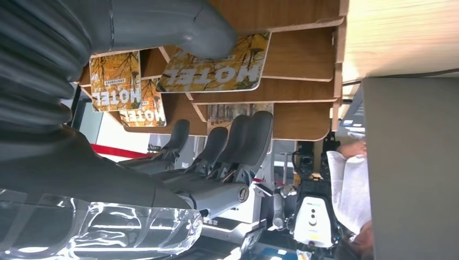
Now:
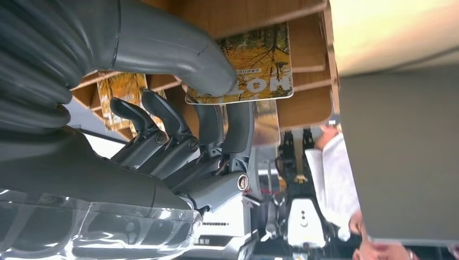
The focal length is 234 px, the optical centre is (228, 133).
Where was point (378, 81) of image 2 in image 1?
[417, 87]
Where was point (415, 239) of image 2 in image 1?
out of view
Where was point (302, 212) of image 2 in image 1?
[313, 210]
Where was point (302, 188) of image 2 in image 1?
[316, 186]
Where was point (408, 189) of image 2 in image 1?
[434, 220]
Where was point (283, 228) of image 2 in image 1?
[291, 223]
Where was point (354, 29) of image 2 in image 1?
[398, 22]
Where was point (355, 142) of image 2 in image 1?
[377, 155]
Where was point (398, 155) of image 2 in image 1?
[428, 178]
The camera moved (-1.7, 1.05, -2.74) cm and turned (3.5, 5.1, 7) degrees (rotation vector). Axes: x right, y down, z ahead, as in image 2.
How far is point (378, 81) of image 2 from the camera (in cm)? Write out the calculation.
Match in image 1: (417, 87)
Lens distortion: small
Corrected for the turn = (417, 87) rotated by (-3.5, -5.1, -7) degrees = (377, 84)
Disparity in y = 84 - 81 = 3 px, too small to triangulate
Depth by eye: about 35.4 cm
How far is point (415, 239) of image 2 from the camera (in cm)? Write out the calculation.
Match in image 1: out of view, so can't triangulate
Depth by eye: about 22.9 cm
